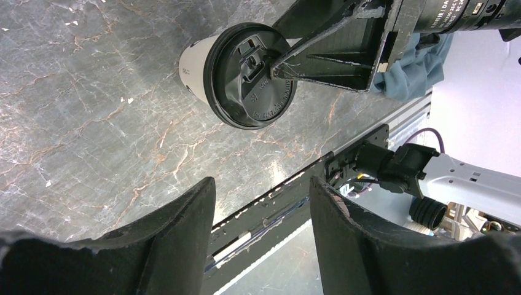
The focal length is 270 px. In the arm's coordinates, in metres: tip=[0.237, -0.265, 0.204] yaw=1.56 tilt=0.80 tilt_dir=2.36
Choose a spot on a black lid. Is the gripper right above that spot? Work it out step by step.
Black lid: at (250, 98)
Spot straight below the gripper: (160, 118)
Error right in the picture ≈ 0.042 m
Error up in the picture ≈ 0.032 m
Picture right, in the arm's axes = (cos(yaw), sin(yaw)) = (cos(1.56), sin(1.56)) = (0.011, 1.000)
Picture up, in the arm's axes = (-sin(yaw), cos(yaw)) = (-1.000, 0.011)
Move = error right × picture right + error up × picture up = 0.042 × (0.011, 1.000) + 0.032 × (-1.000, 0.011) = (-0.032, 0.042) m
Goal = tip + move = (0.237, -0.265) + (-0.032, 0.042) = (0.205, -0.223) m
Length of the move = √((-0.032)² + 0.042²) = 0.053 m
Lined up (within 0.02 m)? 0.053 ≥ 0.02, so no
